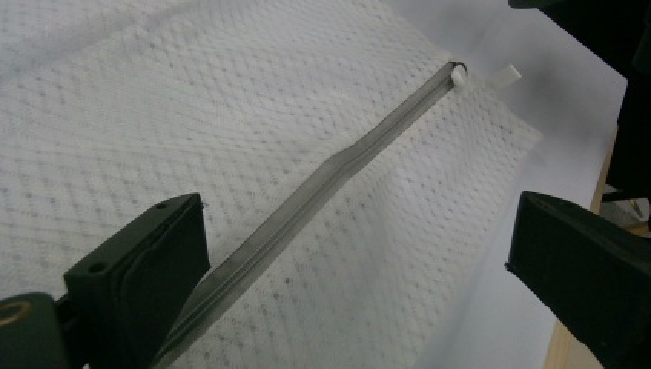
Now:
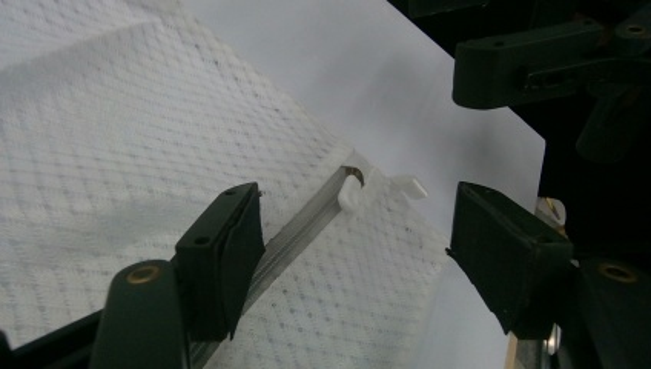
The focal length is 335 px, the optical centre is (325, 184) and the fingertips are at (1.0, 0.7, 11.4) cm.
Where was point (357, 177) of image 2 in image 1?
[463, 66]
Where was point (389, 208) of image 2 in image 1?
[485, 99]
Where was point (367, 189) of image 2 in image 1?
[470, 79]
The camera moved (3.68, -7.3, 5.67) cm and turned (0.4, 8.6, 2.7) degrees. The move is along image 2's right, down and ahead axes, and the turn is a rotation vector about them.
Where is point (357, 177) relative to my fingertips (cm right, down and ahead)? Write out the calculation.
In image 1: (463, 66)
Lens distortion: small
With the camera's turn undone = (463, 66) rotated by (-0.4, -8.6, -2.7) degrees = (402, 69)
Parallax in y = 69 - 177 = -108 px
Pixels from centre = 69 - 184 = -115 px
Depth = (focal length · move down - pixels from centre · move ahead) / parallax = (335 · (-7.3) - (-115) · 5.67) / (-108) = (-2445.5 - (-652.05)) / (-108) = -1793.45 / (-108) = 16.6 cm
Right of the camera = (x - centre x) · depth / focal length = (357 - 325) · 16.6 / 335 = 1.6 cm
Down from the camera = (y - centre y) · depth / focal length = (177 - 184) · 16.6 / 335 = -0.3 cm
From the fingertips = (right, down, depth) - fingertips = (1.6, -0.3, 16.6) - (1.0, 0.7, 11.4) = (0.6, -1.0, 5.2) cm
If I closed now, would that point be between the fingertips? no
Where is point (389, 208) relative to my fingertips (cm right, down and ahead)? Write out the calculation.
In image 1: (485, 99)
Lens distortion: small
With the camera's turn undone = (485, 99) rotated by (-0.4, -8.6, -2.7) degrees = (423, 100)
Parallax in y = 100 - 208 = -108 px
Pixels from centre = 100 - 184 = -84 px
Depth = (focal length · move down - pixels from centre · move ahead) / parallax = (335 · (-7.3) - (-84) · 5.67) / (-108) = (-2445.5 - (-476.28)) / (-108) = -1969.22 / (-108) = 18.2 cm
Right of the camera = (x - centre x) · depth / focal length = (389 - 325) · 18.2 / 335 = 3.5 cm
Down from the camera = (y - centre y) · depth / focal length = (208 - 184) · 18.2 / 335 = 1.3 cm
From the fingertips = (right, down, depth) - fingertips = (3.5, 1.3, 18.2) - (1.0, 0.7, 11.4) = (2.5, 0.6, 6.8) cm
If I closed now, would that point be between the fingertips? no
